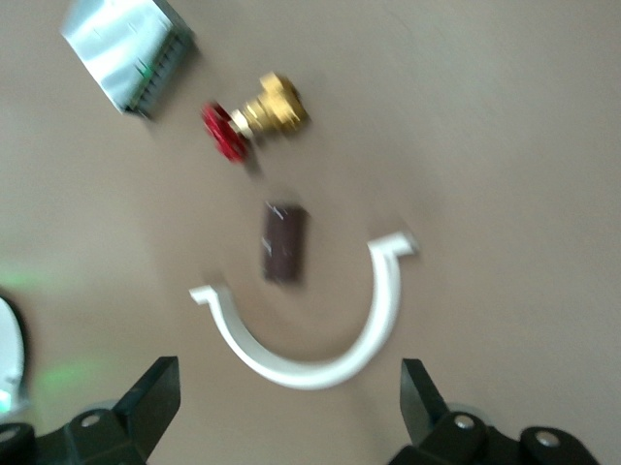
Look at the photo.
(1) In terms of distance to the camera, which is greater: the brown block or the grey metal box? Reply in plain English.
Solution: The grey metal box is deeper.
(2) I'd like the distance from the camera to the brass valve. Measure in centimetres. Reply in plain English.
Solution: Roughly 29.4 cm.
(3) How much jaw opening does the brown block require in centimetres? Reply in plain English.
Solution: Maybe 3.5 cm.
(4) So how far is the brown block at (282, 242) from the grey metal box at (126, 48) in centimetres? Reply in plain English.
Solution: The distance is about 23.7 cm.
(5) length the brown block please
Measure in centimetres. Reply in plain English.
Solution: It measures roughly 6.2 cm.
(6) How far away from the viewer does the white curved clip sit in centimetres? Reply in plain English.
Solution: 28.3 cm, roughly.
